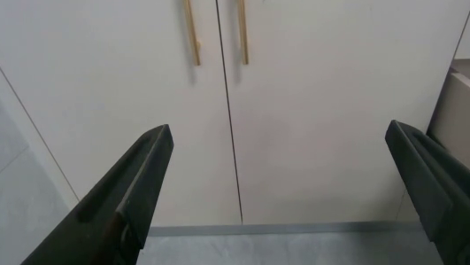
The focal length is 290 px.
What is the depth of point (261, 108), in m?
0.552
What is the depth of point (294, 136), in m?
0.591
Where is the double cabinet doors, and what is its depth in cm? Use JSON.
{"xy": [332, 97], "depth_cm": 54.0}
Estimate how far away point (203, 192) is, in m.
0.683
